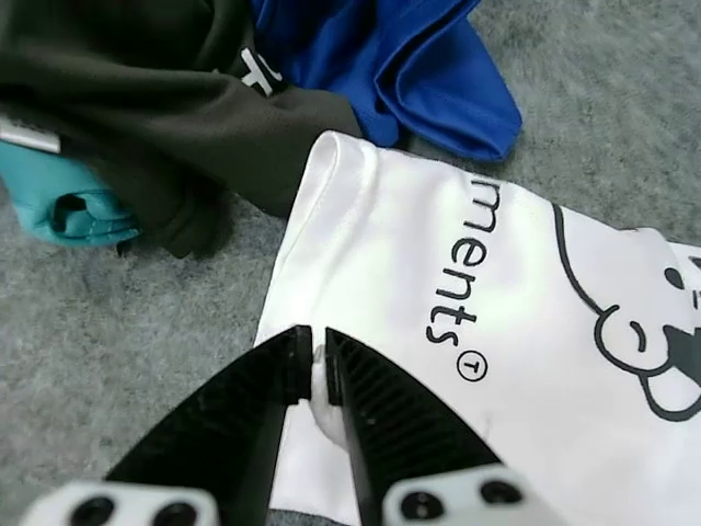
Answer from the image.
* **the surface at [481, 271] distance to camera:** 17.4 cm
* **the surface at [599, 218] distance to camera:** 20.0 cm
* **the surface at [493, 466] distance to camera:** 8.2 cm
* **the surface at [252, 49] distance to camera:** 18.0 cm
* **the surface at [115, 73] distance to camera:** 14.4 cm
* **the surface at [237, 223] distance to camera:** 20.2 cm
